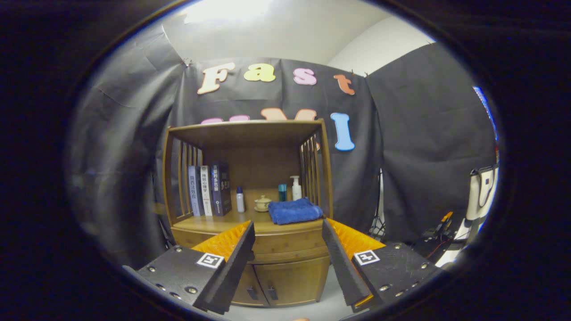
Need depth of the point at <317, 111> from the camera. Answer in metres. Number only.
0.941
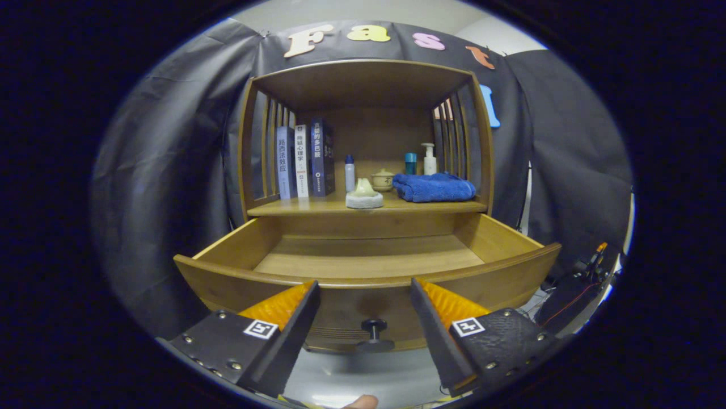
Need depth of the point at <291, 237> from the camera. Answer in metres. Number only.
0.499
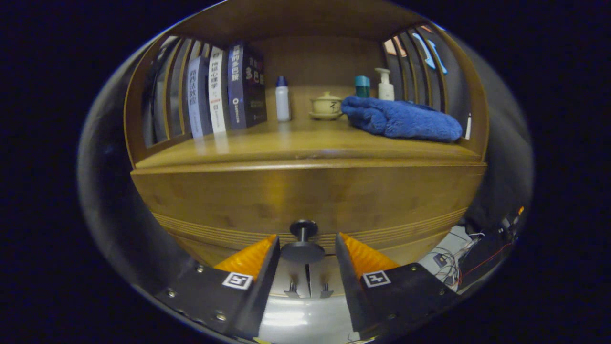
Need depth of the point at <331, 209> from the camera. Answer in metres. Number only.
0.138
